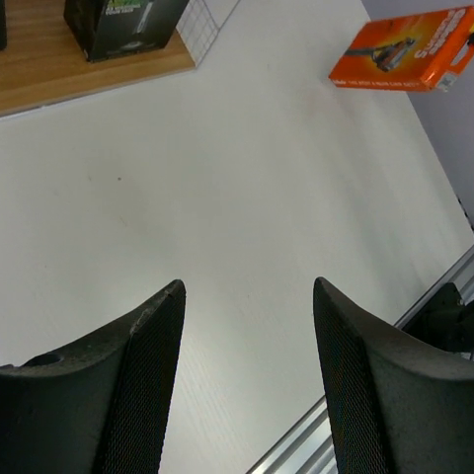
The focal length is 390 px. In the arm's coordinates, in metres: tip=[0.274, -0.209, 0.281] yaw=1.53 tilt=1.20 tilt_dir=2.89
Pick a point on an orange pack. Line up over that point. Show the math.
Orange pack: at (420, 51)
Going straight down, the gripper lands at: (113, 322)
Error right in the image ~ 0.283 m
Error up in the image ~ 0.305 m
Image right, in the arm's axes = (cos(yaw), sin(yaw)) = (cos(1.53), sin(1.53)) = (0.041, 0.999)
Image up, in the arm's axes = (-sin(yaw), cos(yaw)) = (-0.999, 0.041)
Move = error right * image right + error up * image up = 0.283 * (0.041, 0.999) + 0.305 * (-0.999, 0.041) = (-0.293, 0.295) m
Target = tip + move = (0.274, -0.209) + (-0.293, 0.295) = (-0.019, 0.086) m
Length of the move = sqrt((-0.293)**2 + 0.295**2) = 0.416 m
Lined up before moving (within 0.02 m)? 0.416 >= 0.02, so no
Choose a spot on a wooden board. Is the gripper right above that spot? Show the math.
Wooden board: at (40, 69)
Going straight down, the gripper lands at: (113, 322)
Error right in the image ~ -0.096 m
Error up in the image ~ 0.240 m
Image right, in the arm's axes = (cos(yaw), sin(yaw)) = (cos(1.53), sin(1.53)) = (0.041, 0.999)
Image up, in the arm's axes = (-sin(yaw), cos(yaw)) = (-0.999, 0.041)
Move = error right * image right + error up * image up = -0.096 * (0.041, 0.999) + 0.240 * (-0.999, 0.041) = (-0.244, -0.086) m
Target = tip + move = (0.274, -0.209) + (-0.244, -0.086) = (0.030, -0.295) m
Length of the move = sqrt((-0.244)**2 + (-0.086)**2) = 0.259 m
Lined up (within 0.02 m)? 0.259 >= 0.02, so no
